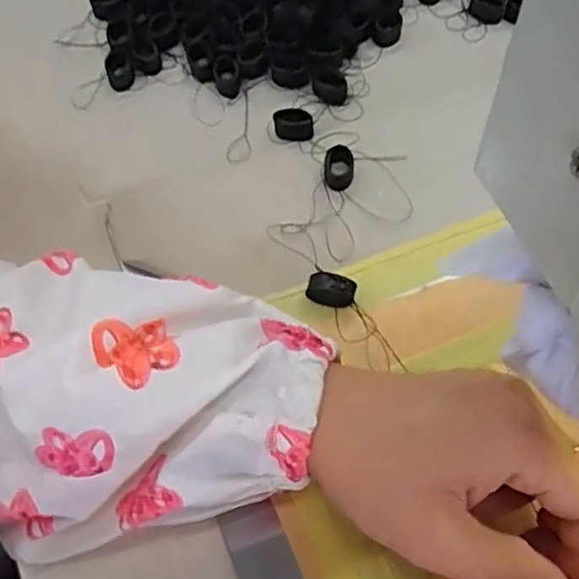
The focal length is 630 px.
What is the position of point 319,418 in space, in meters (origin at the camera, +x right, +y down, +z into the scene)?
(0.010, 0.042, 0.198)

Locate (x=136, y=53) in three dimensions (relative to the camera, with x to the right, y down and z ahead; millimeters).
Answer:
(-81, -124, 373)

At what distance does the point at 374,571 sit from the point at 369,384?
76 millimetres

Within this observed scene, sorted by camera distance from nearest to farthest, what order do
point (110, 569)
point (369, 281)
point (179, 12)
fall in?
point (110, 569) → point (369, 281) → point (179, 12)

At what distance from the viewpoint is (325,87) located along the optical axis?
36.0 cm

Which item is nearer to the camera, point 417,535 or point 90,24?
point 417,535

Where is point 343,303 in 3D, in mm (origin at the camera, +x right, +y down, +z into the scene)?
(25, 8, 284)

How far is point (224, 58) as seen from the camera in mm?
369

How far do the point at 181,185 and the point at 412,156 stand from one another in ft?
0.381

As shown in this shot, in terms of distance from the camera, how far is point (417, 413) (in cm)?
19.6

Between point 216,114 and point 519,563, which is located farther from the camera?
point 216,114

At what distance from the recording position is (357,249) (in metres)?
0.305

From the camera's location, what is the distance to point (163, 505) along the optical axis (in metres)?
0.198

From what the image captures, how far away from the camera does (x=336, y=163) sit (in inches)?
12.80

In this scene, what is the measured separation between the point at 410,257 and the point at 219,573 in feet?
0.546

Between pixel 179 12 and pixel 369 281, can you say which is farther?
pixel 179 12

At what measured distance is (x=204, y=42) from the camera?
1.235 feet

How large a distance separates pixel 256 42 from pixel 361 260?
147 millimetres

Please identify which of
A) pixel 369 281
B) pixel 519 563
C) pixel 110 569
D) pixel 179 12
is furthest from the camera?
pixel 179 12

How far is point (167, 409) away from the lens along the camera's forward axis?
0.644 ft

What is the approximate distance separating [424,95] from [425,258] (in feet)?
0.326

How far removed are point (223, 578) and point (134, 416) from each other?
84 mm

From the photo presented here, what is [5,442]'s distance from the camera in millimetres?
208
